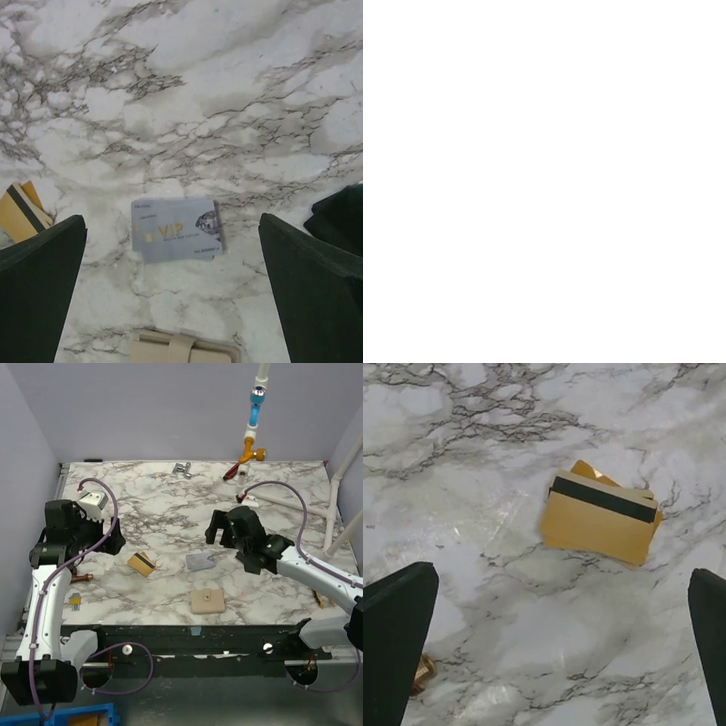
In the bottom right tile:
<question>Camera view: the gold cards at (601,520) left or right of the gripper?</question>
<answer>It's right for the gold cards at (601,520).</answer>
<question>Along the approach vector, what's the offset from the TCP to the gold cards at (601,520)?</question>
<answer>Something like 14.7 centimeters.</answer>
